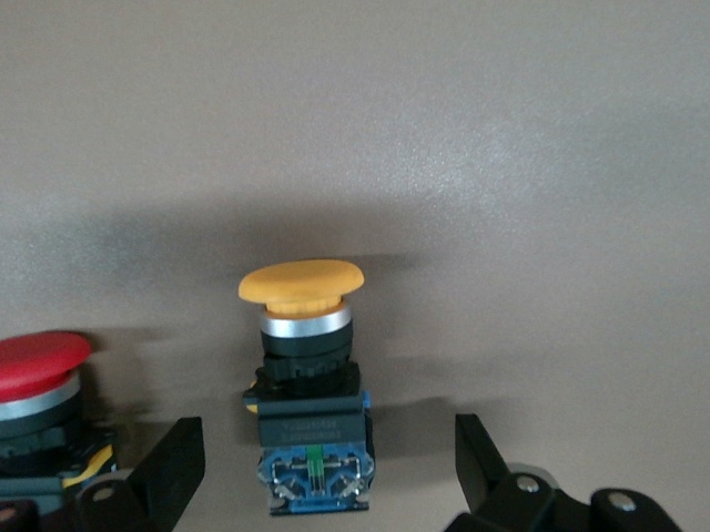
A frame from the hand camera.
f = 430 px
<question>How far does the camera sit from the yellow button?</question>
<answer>5.3 inches</answer>
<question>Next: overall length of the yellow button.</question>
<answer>1.6 inches</answer>
